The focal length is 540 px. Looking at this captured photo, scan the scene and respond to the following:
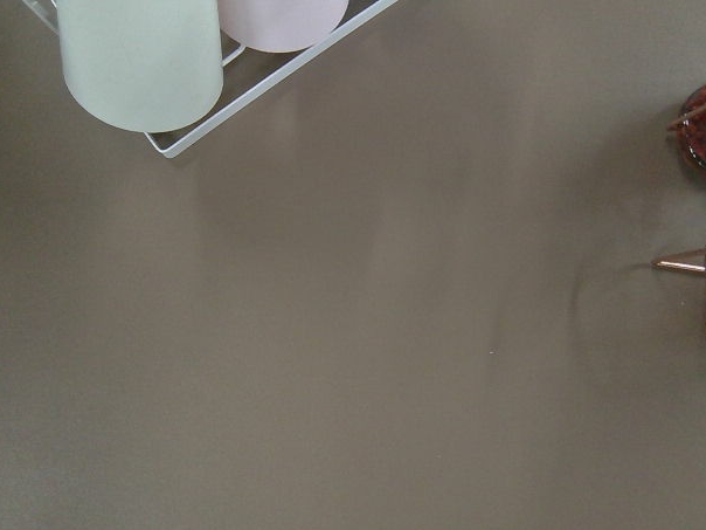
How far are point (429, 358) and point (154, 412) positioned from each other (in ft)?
0.55

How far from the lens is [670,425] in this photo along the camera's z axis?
329 millimetres

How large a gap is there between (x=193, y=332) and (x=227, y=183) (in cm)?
9.2

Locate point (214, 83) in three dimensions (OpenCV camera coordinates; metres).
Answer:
(-0.068, -0.089, 0.265)

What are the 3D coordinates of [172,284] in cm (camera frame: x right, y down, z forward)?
(-10.8, 1.2, 32.4)

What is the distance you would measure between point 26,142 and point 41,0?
0.09 meters

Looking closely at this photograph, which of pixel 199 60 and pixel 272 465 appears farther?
pixel 272 465

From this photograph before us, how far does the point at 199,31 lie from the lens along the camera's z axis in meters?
0.24

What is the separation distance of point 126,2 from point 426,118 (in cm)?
17.8

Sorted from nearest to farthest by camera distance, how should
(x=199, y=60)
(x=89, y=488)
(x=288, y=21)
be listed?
(x=199, y=60), (x=288, y=21), (x=89, y=488)

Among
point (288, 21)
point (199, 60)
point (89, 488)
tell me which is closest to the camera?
point (199, 60)

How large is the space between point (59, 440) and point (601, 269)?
0.34 metres

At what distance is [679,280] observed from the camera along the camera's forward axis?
0.33 metres

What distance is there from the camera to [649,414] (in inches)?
12.94

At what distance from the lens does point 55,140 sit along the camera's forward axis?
0.32 m

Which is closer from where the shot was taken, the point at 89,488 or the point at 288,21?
the point at 288,21

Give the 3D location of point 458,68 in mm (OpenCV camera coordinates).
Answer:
(64, -119, 330)

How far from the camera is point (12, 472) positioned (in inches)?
12.59

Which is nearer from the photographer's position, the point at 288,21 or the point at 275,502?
the point at 288,21

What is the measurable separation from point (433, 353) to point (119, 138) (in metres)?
0.23

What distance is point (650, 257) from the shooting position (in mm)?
330

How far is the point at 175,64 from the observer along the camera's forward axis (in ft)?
0.79

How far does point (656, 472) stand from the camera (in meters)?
0.33
